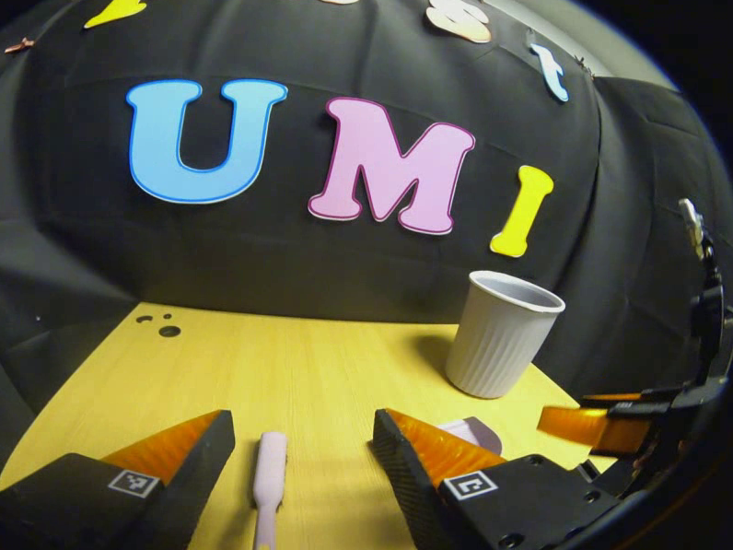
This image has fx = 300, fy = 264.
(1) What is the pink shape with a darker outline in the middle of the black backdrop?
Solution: It is a decorative cut-out of the letter M.
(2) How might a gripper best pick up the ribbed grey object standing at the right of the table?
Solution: It should grasp the object gently by its sides or rim and keep it upright while lifting.
(3) How far back from the lens is the spot at pixel <472, 385>? Use a full sentence.
Solution: The z-distance from the camera to the spot at pixel <472, 385> is 532 mm.
(4) How much distance lies between the spot at pixel <472, 385> and the yellow wooden desktop at <300, 360>, point to point? Use a full sentence.
Solution: The segment joining the spot at pixel <472, 385> and the yellow wooden desktop at <300, 360> has a length of 358 mm.
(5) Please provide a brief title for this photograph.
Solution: Robot Gripper Above a Tabletop
(6) Could you estimate how far the yellow wooden desktop at <300, 360> is from the camera? Use a full sentence.
Solution: Seen from the camera, the yellow wooden desktop at <300, 360> lies at a depth of 559 mm.
